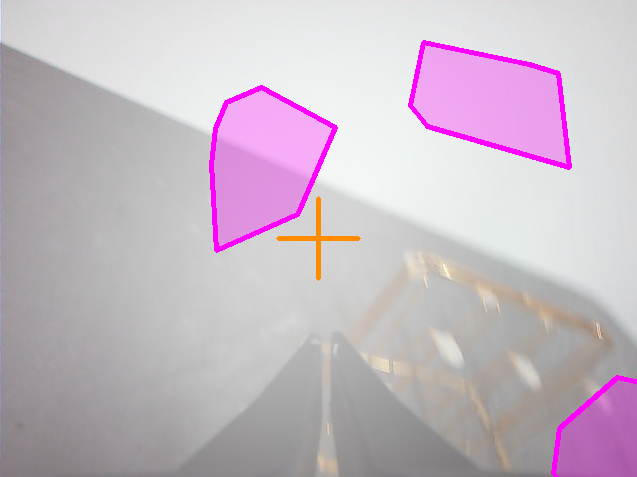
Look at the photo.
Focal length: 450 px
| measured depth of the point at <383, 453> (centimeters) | 7.1 |
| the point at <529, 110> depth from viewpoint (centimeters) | 77.7 |
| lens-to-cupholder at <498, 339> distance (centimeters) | 68.4 |
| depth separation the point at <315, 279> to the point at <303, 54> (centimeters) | 11.2 |
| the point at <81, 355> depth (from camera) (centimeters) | 33.4 |
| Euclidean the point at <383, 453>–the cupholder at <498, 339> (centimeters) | 67.2 |
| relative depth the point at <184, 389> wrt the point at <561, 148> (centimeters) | -47.6 |
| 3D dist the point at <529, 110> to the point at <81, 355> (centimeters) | 75.3 |
